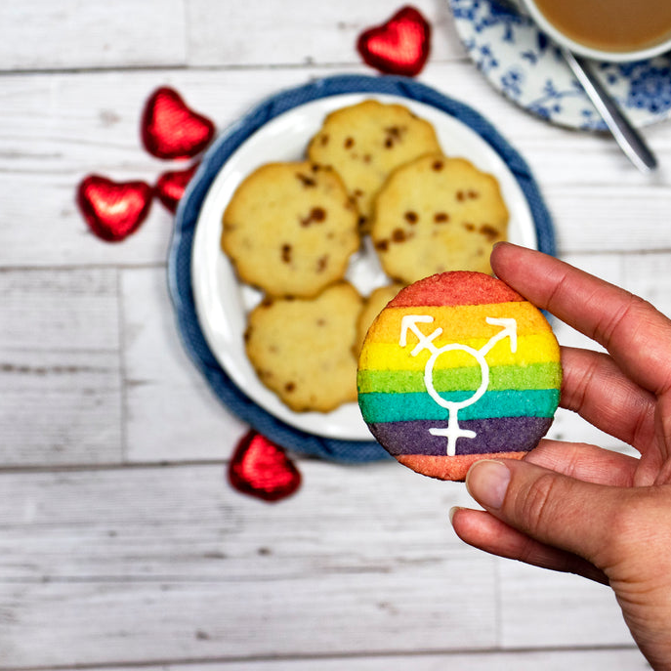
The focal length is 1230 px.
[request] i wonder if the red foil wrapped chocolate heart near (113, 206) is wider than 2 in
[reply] Nope.
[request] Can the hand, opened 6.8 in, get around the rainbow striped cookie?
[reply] Yep.
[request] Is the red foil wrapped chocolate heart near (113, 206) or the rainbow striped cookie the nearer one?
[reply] The rainbow striped cookie.
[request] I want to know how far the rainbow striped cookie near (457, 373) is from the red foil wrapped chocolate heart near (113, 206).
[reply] Roughly 7.9 in.
